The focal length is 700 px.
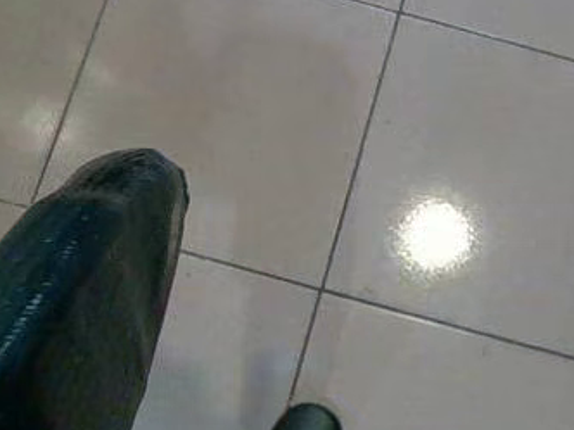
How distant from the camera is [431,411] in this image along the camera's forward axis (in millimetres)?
663

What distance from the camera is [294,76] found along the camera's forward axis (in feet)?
2.318

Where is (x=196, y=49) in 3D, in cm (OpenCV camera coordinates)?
(-9.0, -16.7, 71.3)

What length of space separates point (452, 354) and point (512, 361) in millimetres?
59

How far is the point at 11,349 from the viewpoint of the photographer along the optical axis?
64 mm

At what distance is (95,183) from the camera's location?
8.3 centimetres

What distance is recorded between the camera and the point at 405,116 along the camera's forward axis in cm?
69.8

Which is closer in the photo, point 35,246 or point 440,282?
point 35,246

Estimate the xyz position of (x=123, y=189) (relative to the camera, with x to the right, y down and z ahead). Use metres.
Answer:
(-0.018, -0.003, 0.083)

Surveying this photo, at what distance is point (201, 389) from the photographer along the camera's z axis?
0.673 metres

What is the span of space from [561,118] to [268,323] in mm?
359

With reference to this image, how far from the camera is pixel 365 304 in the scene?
67.8cm

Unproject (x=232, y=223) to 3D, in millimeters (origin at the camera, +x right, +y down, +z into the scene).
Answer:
(-51, 7, 691)

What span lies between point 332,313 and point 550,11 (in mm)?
389

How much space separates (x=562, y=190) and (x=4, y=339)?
690 mm

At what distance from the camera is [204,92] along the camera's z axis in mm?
707

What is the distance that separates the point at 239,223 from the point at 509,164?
10.80 inches

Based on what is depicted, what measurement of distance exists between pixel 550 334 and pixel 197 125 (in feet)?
1.313

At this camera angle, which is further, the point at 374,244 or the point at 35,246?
the point at 374,244

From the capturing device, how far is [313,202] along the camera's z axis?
27.18 inches
